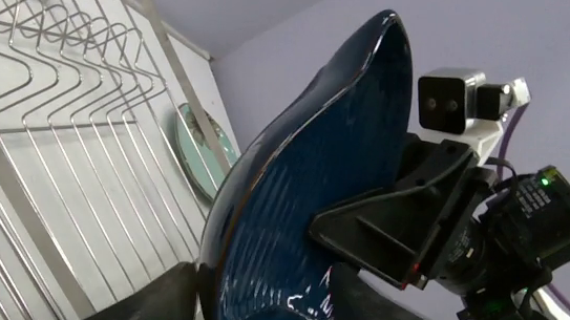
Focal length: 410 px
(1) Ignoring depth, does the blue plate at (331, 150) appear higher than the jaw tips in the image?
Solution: yes
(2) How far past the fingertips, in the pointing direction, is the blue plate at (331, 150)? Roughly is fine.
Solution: approx. 8 cm
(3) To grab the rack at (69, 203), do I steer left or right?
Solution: left
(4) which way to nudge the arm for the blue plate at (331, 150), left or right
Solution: right
